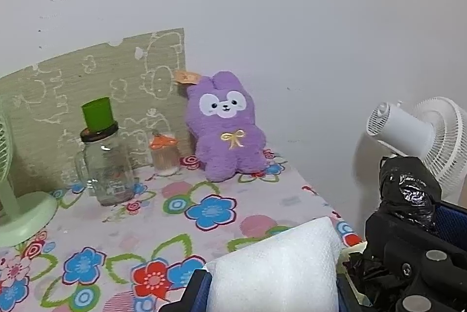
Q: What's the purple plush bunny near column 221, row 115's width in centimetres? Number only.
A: 11.7
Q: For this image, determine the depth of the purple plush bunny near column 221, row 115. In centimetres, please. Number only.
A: 53.1
